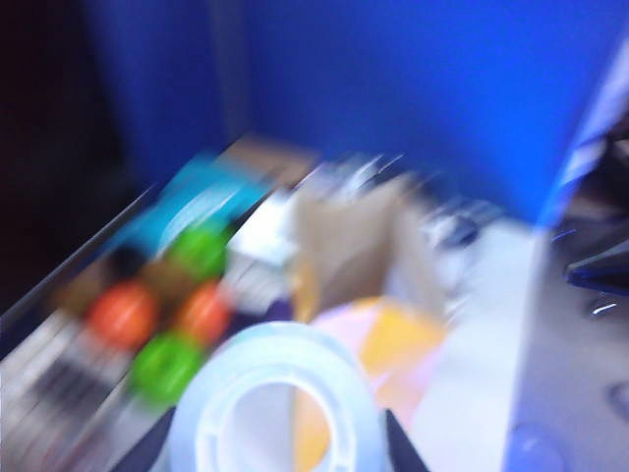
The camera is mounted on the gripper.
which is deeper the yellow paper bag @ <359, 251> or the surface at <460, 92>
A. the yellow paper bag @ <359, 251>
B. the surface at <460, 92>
B
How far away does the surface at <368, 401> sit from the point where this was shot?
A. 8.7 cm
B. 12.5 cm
A
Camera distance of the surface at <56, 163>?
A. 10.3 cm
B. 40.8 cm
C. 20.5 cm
B
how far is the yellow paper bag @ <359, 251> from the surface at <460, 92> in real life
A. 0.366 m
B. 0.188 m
A
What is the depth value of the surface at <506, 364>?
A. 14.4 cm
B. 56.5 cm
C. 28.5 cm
B
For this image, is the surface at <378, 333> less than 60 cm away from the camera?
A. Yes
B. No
A
